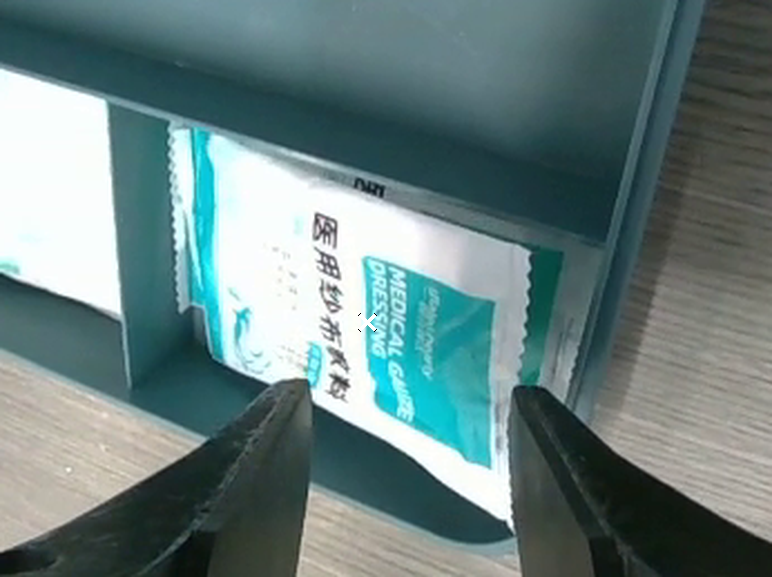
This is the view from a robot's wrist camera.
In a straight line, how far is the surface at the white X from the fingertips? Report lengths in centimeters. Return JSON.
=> {"result_cm": 3.2}
